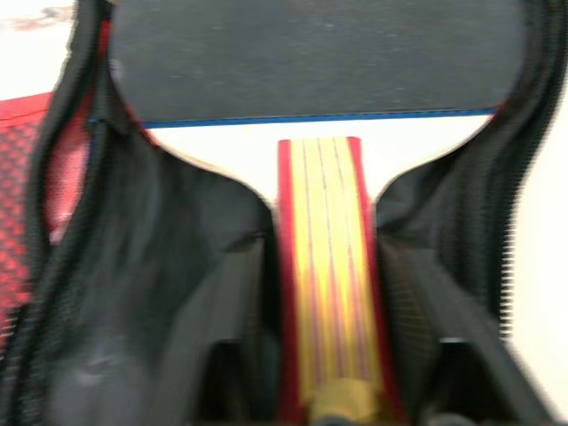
| the spot at pixel (319, 191) range from camera | 93 mm. |
| camera-to-spot at pixel (393, 64) distance | 110 mm. |
| distance from camera to the spot at pixel (239, 268) | 73 mm. |
| dist the spot at pixel (393, 64) to the spot at pixel (312, 339) | 87 mm. |
| farther item, the spot at pixel (162, 259) vs the spot at pixel (312, 339) | The spot at pixel (162, 259). |
